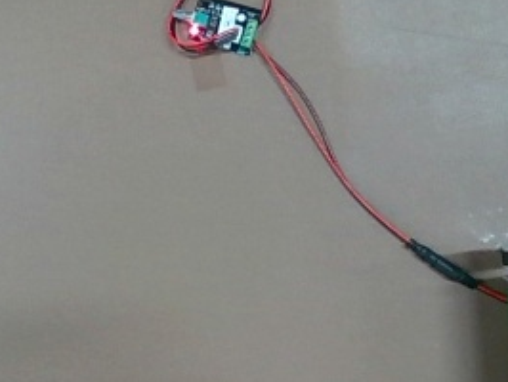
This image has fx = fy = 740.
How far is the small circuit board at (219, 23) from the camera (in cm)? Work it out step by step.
Physical size ≈ 4.9 cm
Edge pixels: (193, 16), (255, 34)
Apparent size = √((255 - 193)² + (34 - 16)²) = 65 px
Depth = focal length × physical size / apparent size = 740 × 4.9 / 65 = 55.8 cm
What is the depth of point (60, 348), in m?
0.599
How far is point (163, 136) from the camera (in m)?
0.576
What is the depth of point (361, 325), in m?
0.570
